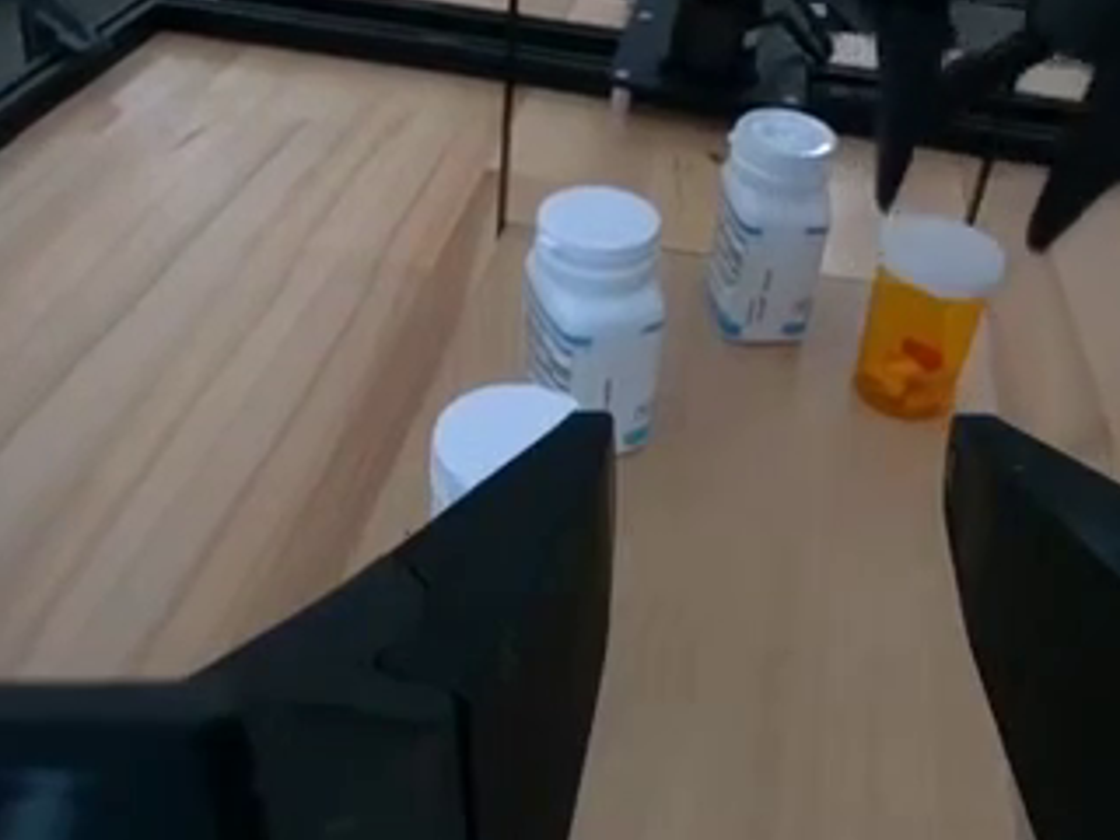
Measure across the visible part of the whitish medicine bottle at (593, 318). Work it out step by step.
Real size: about 4.5 cm
Edges: (526, 318), (663, 318)
Apparent size = 663 - 526 = 137 px
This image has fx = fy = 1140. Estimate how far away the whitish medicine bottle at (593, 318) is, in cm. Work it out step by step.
Distance = focal length * real size / apparent size = 1140 * 4.5 / 137 = 37.4 cm
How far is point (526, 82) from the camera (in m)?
0.75
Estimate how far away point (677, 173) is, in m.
0.68
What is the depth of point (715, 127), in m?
0.73
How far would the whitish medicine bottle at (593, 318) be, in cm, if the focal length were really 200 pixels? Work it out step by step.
Distance = focal length * real size / apparent size = 200 * 4.5 / 137 = 6.6 cm
